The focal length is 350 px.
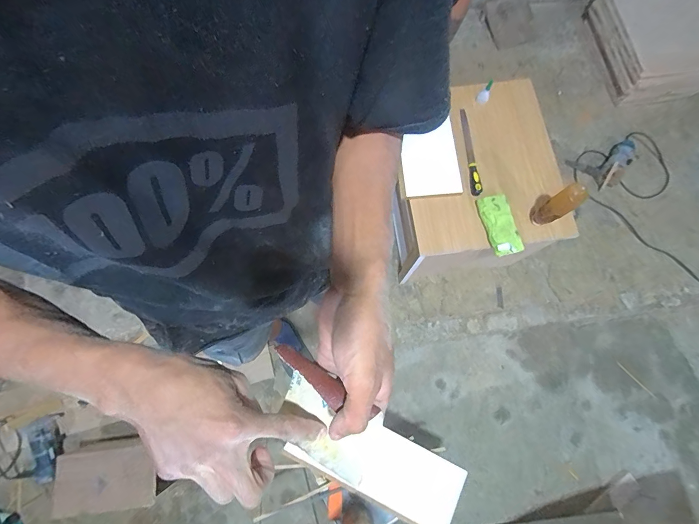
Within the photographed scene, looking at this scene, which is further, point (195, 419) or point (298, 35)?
point (195, 419)

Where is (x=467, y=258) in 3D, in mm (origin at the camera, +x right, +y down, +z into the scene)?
(482, -14, 1427)

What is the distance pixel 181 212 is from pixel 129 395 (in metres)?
0.146

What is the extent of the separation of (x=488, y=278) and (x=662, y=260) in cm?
72.4

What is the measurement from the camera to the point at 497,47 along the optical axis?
1744 millimetres

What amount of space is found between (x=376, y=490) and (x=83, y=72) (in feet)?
3.420

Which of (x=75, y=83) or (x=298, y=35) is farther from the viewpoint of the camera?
(x=298, y=35)

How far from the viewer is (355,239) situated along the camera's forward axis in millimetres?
310

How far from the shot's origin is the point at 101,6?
144mm

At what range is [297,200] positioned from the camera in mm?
311

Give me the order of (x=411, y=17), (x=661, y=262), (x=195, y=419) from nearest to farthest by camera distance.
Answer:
1. (x=411, y=17)
2. (x=195, y=419)
3. (x=661, y=262)

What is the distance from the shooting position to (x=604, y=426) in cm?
129.7

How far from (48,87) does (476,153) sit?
1.112 m

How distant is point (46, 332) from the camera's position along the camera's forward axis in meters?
0.285

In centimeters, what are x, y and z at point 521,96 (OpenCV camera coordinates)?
(55.4, -53.3, 112.4)

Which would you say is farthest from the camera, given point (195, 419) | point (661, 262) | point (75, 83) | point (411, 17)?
point (661, 262)

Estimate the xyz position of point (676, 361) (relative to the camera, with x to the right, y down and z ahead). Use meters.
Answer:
(1.255, 0.384, 1.340)

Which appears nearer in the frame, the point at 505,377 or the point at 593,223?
the point at 505,377

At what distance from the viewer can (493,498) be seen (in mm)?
1219

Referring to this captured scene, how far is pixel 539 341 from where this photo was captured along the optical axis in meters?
1.377

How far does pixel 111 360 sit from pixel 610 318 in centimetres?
167.3

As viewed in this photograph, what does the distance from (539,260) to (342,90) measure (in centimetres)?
146.4

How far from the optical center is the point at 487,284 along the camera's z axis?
4.620 ft
